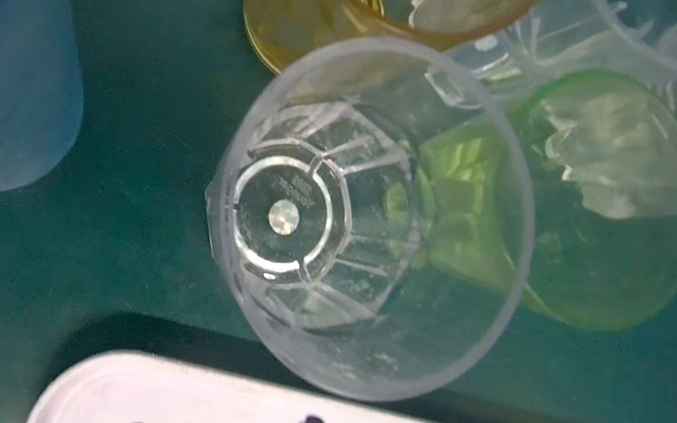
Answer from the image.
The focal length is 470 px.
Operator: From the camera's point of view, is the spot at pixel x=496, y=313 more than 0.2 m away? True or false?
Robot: false
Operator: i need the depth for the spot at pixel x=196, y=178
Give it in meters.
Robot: 0.189
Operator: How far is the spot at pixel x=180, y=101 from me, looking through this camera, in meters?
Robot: 0.186
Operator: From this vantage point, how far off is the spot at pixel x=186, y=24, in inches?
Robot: 7.3
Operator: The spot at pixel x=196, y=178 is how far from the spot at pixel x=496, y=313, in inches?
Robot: 4.6
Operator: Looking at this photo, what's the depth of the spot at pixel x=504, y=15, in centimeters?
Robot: 13.8
